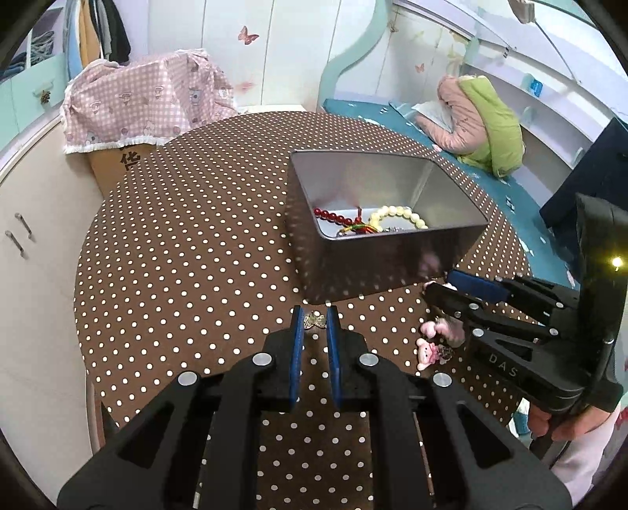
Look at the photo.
**Give me the range from the camera to point (x=295, y=259).
A. 127 mm
B. 85 mm
C. 57 mm
D. 190 mm**
D. 190 mm

**Give me the range from the camera to point (x=261, y=169).
A. 102 mm
B. 63 mm
C. 165 mm
D. 267 mm**
D. 267 mm

**Give me the range from the camera to point (x=394, y=275).
A. 163 mm
B. 79 mm**
A. 163 mm

**Give me the range from the camera to point (x=346, y=272).
A. 142 mm
B. 918 mm
C. 265 mm
D. 493 mm**
A. 142 mm

**Give me the range from the camera to point (x=232, y=294).
A. 67 mm
B. 256 mm
C. 164 mm
D. 105 mm**
C. 164 mm

**Give me the range from the camera to point (x=300, y=218).
A. 74 mm
B. 36 mm
C. 321 mm
D. 155 mm**
D. 155 mm

**what is distance between point (x=300, y=218) and point (x=399, y=298)
A. 25 mm
B. 13 mm
C. 99 mm
D. 50 mm**
C. 99 mm

